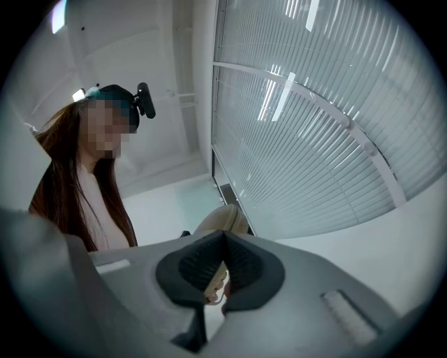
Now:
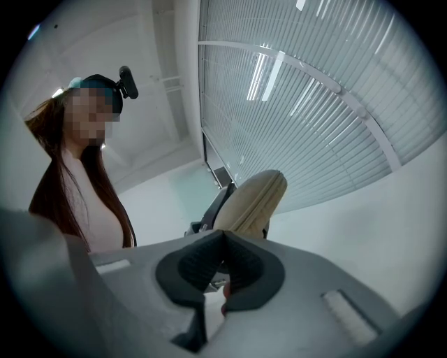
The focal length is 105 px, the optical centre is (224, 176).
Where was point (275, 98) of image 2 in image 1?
[282, 125]
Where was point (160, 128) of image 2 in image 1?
[172, 140]
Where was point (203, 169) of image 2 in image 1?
[210, 184]
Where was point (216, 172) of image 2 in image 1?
[222, 188]
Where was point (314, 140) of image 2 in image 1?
[318, 168]
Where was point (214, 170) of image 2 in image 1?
[220, 186]
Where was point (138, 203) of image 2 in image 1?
[143, 210]
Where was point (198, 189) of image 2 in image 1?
[203, 204]
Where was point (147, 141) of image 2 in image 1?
[159, 151]
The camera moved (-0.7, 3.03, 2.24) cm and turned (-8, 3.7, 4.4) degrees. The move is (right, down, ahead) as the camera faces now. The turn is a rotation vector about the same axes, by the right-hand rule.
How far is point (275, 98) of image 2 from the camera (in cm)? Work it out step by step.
Same point in image 1: (282, 125)
Lens distortion: too large to triangulate
Depth by eye ≈ 38.0 cm
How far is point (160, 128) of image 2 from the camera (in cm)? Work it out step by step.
Same point in image 1: (172, 140)
Lens distortion: too large to triangulate
Depth by eye ≈ 204.3 cm
